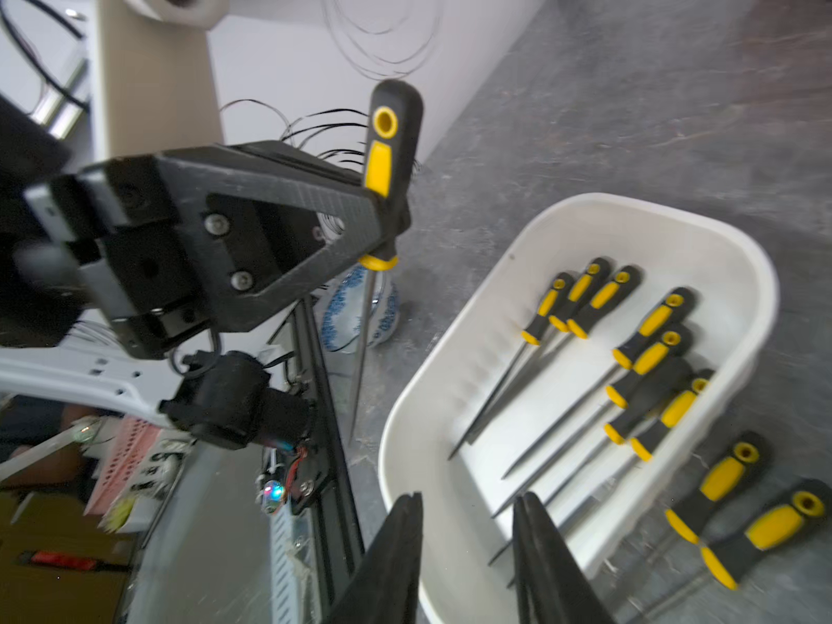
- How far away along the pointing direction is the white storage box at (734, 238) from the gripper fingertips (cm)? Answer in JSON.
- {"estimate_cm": 10.6}
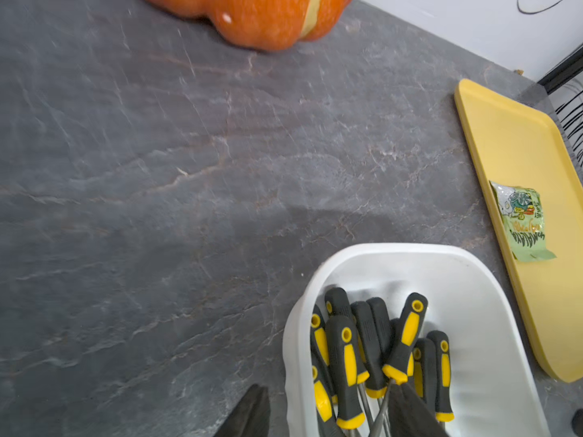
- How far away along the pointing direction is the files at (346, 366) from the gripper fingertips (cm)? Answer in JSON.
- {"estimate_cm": 5.5}
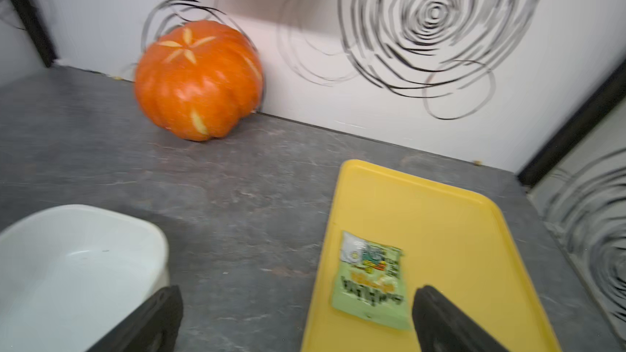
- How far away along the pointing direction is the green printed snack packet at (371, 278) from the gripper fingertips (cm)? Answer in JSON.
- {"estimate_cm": 15.1}
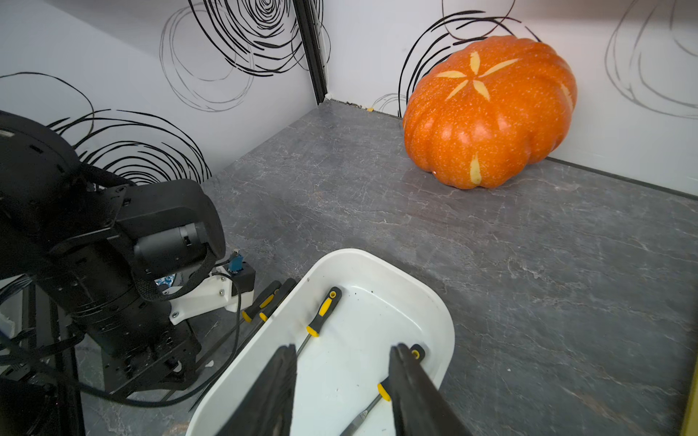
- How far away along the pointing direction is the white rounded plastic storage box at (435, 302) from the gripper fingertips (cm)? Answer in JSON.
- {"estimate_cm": 11.9}
